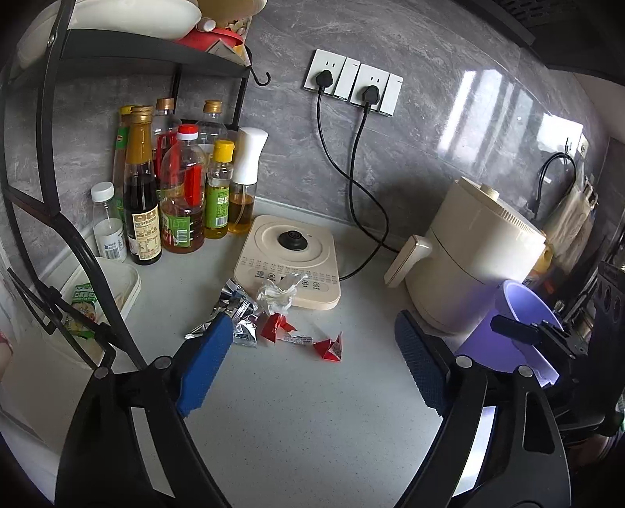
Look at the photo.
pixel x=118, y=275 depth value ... 269 millimeters
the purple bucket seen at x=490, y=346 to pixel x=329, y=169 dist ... 424 millimeters
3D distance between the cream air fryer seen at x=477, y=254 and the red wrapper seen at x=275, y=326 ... 310 millimeters
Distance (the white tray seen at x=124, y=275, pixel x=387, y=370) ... 409 millimeters
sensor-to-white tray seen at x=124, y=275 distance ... 274 millimeters
